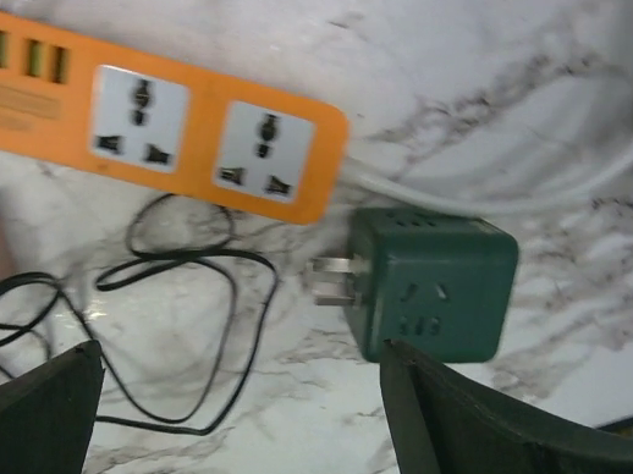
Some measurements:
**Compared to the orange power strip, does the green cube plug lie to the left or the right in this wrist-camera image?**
Right.

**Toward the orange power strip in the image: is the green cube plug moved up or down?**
Up.

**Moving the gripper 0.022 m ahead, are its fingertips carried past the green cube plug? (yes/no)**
No.

